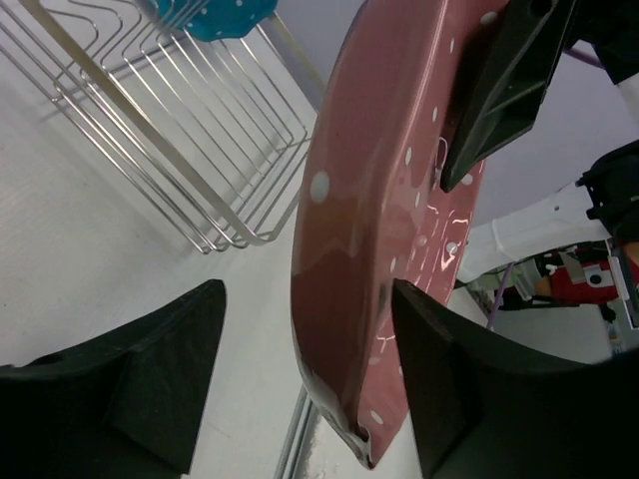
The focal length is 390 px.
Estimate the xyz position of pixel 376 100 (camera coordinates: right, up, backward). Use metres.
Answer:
(0.017, 0.045, -0.121)

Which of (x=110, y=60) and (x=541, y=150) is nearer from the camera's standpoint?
(x=110, y=60)

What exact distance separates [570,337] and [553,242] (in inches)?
67.34

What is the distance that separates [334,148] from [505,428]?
0.091 meters

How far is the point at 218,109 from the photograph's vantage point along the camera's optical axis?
1.724ft

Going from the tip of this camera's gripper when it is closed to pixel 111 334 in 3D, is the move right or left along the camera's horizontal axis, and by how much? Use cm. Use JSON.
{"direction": "left", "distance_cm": 4.4}

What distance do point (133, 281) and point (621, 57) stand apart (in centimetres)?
41.3

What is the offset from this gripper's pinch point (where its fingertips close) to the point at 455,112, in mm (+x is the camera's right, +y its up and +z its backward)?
(65, 75, -23)

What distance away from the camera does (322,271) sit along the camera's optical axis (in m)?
0.126

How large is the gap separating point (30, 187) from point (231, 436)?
0.294 meters

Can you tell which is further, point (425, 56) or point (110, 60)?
point (110, 60)

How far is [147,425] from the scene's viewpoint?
0.273 feet

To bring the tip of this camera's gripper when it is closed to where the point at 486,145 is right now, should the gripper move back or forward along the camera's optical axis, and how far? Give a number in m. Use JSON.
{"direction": "forward", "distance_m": 0.044}

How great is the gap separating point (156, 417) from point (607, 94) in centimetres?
81.0

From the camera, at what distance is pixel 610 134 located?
2.235 feet

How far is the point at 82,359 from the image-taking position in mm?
73

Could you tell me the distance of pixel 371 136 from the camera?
12.0 cm

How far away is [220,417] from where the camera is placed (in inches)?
15.30

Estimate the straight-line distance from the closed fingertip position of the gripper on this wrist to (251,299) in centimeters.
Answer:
33.3

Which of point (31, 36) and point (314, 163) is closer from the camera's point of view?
point (314, 163)

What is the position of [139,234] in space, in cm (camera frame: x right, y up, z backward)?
(-18.0, 1.1, -38.2)

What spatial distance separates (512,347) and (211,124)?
496 mm

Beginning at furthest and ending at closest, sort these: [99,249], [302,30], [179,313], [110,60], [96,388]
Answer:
[302,30], [110,60], [99,249], [179,313], [96,388]

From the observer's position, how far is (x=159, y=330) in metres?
0.093

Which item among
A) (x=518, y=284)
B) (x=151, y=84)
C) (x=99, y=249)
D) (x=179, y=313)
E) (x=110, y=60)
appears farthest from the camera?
(x=518, y=284)

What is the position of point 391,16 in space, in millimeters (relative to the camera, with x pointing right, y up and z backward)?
(22, 72, -122)

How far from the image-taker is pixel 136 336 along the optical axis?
8.9 cm
